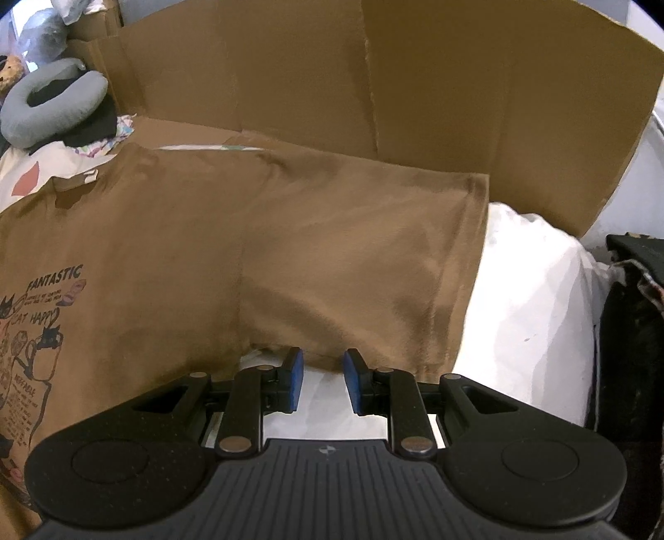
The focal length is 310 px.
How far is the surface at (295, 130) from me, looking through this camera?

349 mm

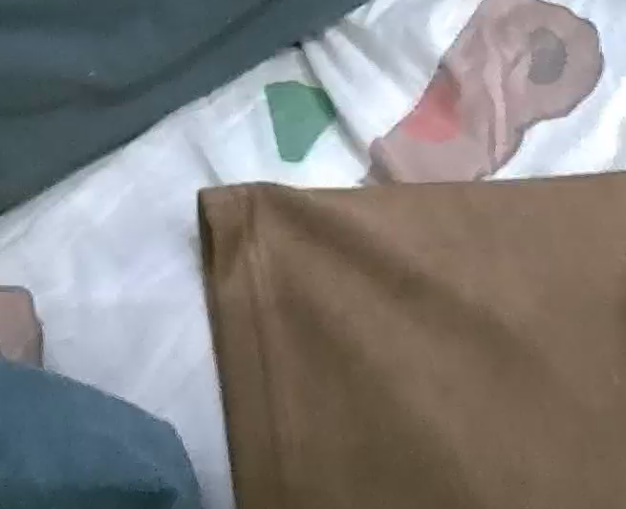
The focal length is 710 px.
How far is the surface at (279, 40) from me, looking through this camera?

355 mm

